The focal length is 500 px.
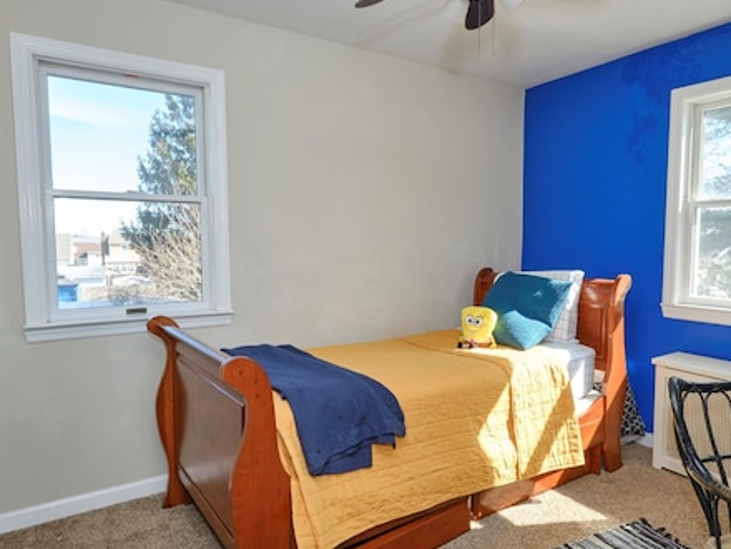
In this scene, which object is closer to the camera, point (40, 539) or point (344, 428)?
point (344, 428)

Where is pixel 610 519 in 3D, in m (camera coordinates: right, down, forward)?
(1.18, 1.18, 2.30)

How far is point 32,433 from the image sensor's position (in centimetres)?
253

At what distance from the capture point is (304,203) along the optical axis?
10.2 ft

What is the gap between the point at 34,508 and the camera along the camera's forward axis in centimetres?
253

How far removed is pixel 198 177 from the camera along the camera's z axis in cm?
290

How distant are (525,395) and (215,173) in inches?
79.6

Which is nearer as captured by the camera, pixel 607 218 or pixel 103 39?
pixel 103 39

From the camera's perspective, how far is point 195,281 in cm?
294

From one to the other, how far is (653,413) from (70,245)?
135 inches

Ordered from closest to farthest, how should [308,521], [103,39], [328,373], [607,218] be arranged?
[308,521]
[328,373]
[103,39]
[607,218]

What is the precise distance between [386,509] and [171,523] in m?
1.18

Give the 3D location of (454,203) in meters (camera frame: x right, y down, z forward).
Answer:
(0.67, -0.52, 3.67)

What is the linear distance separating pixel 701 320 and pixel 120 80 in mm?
3470

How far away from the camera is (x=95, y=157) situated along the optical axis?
2.68 meters

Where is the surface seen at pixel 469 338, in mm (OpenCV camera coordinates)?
(618, 377, 2911)

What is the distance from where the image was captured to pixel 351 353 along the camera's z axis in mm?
2840

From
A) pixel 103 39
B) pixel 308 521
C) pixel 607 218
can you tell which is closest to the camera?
pixel 308 521

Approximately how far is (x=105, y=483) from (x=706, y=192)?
12.3 feet

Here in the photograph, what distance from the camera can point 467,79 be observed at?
368cm

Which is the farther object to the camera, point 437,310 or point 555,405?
point 437,310

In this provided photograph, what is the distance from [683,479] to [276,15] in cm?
340

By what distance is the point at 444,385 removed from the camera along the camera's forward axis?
2.19 metres
